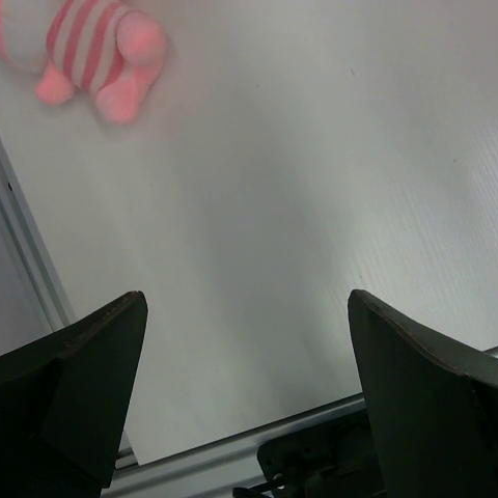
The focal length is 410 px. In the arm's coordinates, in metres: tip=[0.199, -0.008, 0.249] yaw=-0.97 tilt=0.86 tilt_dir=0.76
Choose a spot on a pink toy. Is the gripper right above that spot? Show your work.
Pink toy: pixel (83, 43)
Where the gripper would land: (296, 263)
Gap right in the picture ≈ -0.164 m
Gap up in the picture ≈ 0.183 m
Picture right, in the arm's axes = (cos(yaw), sin(yaw)) = (cos(-0.97), sin(-0.97)) = (0.565, -0.825)
Picture up, in the arm's axes = (-sin(yaw), cos(yaw)) = (0.825, 0.565)
Move = gap right × picture right + gap up × picture up = -0.164 × (0.565, -0.825) + 0.183 × (0.825, 0.565) = (0.058, 0.239) m
Target = tip + move = (0.199, -0.008) + (0.058, 0.239) = (0.257, 0.231) m
Distance to move = √(0.058² + 0.239²) = 0.246 m
Lined up (within 0.02 m)? 0.246 ≥ 0.02, so no
